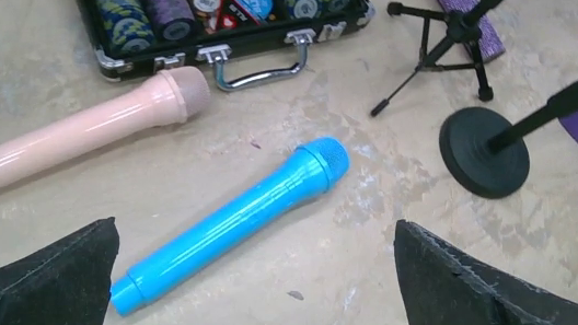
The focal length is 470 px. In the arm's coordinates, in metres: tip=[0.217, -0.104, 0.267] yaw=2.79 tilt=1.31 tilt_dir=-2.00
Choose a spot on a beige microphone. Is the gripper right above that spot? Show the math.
Beige microphone: pixel (169, 99)
Spot straight below the gripper: (179, 321)
Offset right in the picture ~ -0.028 m
Offset up in the picture ~ 0.173 m
Picture right, in the arm's axes = (cos(yaw), sin(yaw)) = (cos(2.79), sin(2.79)) = (-0.939, 0.344)
Picture up, in the arm's axes = (-sin(yaw), cos(yaw)) = (-0.344, -0.939)
Move = offset right * picture right + offset up * picture up = -0.028 * (-0.939, 0.344) + 0.173 * (-0.344, -0.939) = (-0.033, -0.172) m
Target = tip + move = (0.217, -0.104) + (-0.033, -0.172) = (0.184, -0.276) m
Distance to move = sqrt((-0.033)**2 + (-0.172)**2) = 0.175 m
Lined up (within 0.02 m)? 0.175 >= 0.02, so no
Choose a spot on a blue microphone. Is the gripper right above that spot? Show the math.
Blue microphone: pixel (313, 169)
Spot straight below the gripper: (179, 321)
Offset right in the picture ~ 0.099 m
Offset up in the picture ~ 0.124 m
Picture right, in the arm's axes = (cos(yaw), sin(yaw)) = (cos(2.79), sin(2.79)) = (-0.939, 0.344)
Picture up, in the arm's axes = (-sin(yaw), cos(yaw)) = (-0.344, -0.939)
Move = offset right * picture right + offset up * picture up = 0.099 * (-0.939, 0.344) + 0.124 * (-0.344, -0.939) = (-0.136, -0.082) m
Target = tip + move = (0.217, -0.104) + (-0.136, -0.082) = (0.081, -0.186) m
Distance to move = sqrt((-0.136)**2 + (-0.082)**2) = 0.159 m
Lined up (within 0.02 m)? 0.159 >= 0.02, so no
